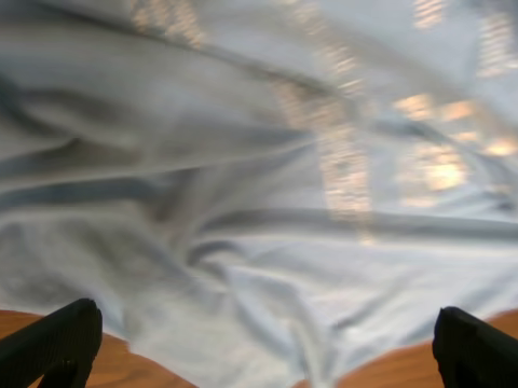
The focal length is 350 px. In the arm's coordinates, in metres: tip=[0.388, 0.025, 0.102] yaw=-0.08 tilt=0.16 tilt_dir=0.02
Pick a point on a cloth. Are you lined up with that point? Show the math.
Cloth: pixel (286, 171)
Where the gripper would land: (236, 173)
Offset right in the picture: about 0.027 m
Offset up in the picture: about -0.001 m
Picture right, in the arm's axes = (cos(yaw), sin(yaw)) = (cos(-0.08), sin(-0.08)) = (0.997, -0.080)
Picture up, in the arm's axes = (-sin(yaw), cos(yaw)) = (0.080, 0.997)
Move = offset right * picture right + offset up * picture up = 0.027 * (0.997, -0.080) + (-0.001) * (0.080, 0.997) = (0.027, -0.003) m
Goal = tip + move = (0.388, 0.025) + (0.027, -0.003) = (0.415, 0.022) m
Distance to move = sqrt(0.027^2 + (-0.003)^2) = 0.027 m
Lined up (within 0.02 m)? 0.027 >= 0.02, so no
